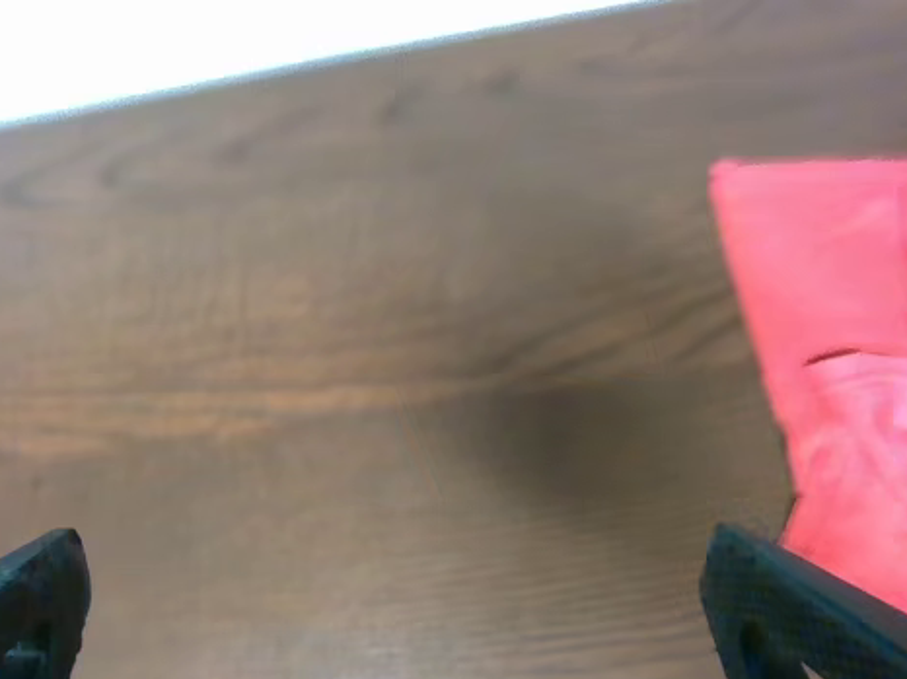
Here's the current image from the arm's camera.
To be level with the red garment seen at (869, 242), the gripper must still advance 302 millimeters.
Lining my fingers up with the red garment seen at (869, 242) takes a sideways move of 289 millimeters to the right.
